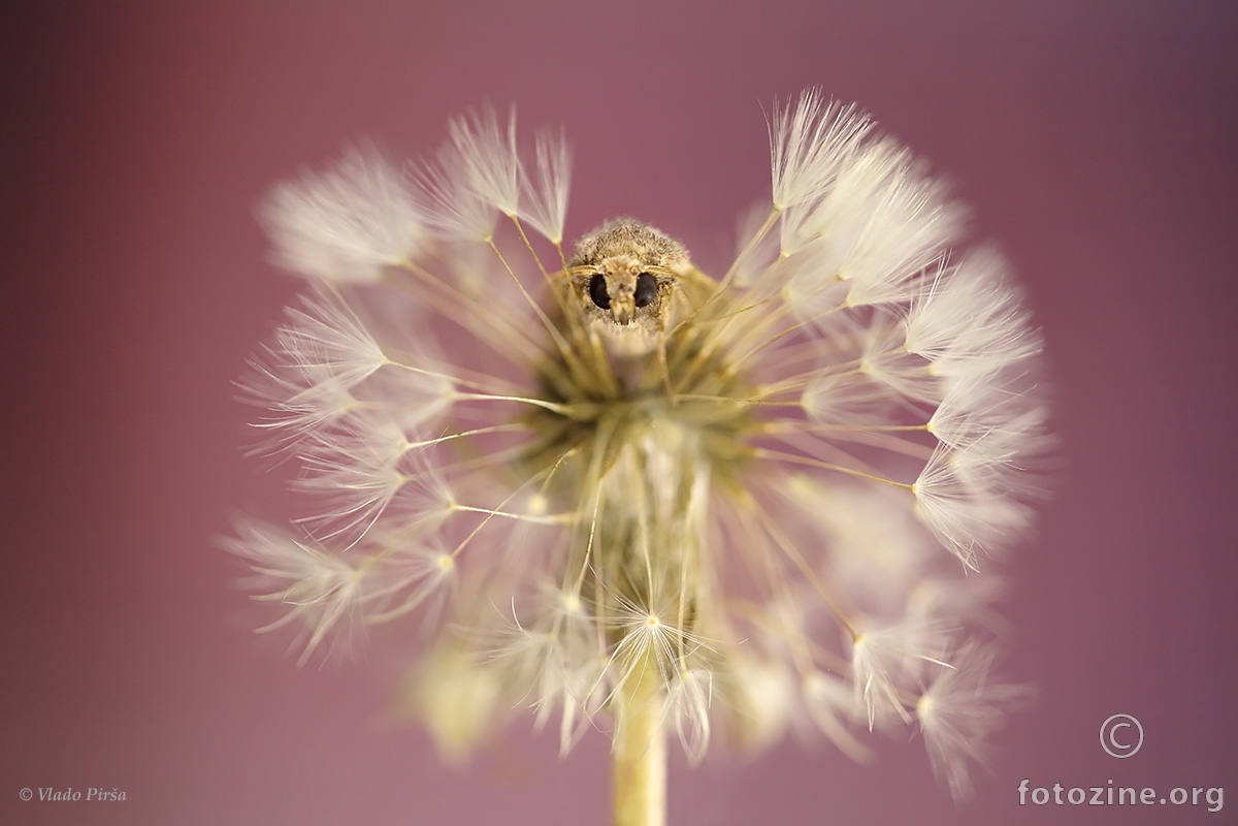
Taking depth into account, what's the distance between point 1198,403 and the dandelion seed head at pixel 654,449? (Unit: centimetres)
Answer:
4.4 cm
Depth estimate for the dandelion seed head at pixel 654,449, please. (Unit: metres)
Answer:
0.049 m
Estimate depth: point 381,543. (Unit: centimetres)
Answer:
5.0 cm
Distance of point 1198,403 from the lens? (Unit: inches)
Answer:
2.7 in
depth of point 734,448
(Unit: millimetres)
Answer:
51 mm
